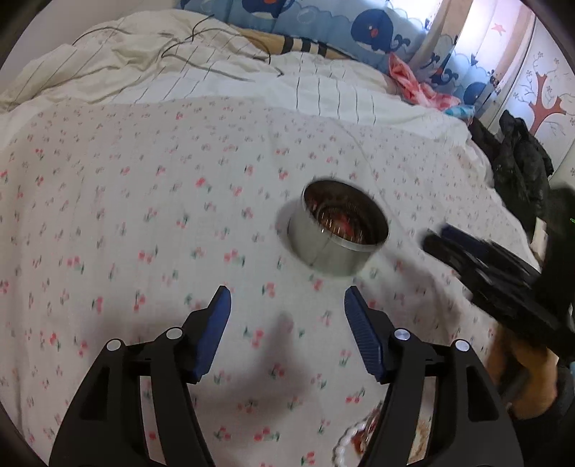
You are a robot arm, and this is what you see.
Query: Say which is nearer to the lens: the point at (205, 82) or the point at (397, 360).
Result: The point at (397, 360).
Query: How far do you reckon the point at (205, 82) is from the point at (348, 365)?
Result: 22.0 inches.
Query: Tell me the distance from the viewpoint to the point at (348, 365).
Result: 6.1 inches.
Query: Find the depth of the point at (263, 171).
Result: 10.5 inches.
Query: Which has the lower depth value, the point at (261, 203) or the point at (351, 360)?
Result: The point at (351, 360).
Query: What is the depth value of the point at (368, 94)?
Result: 19.8 inches.
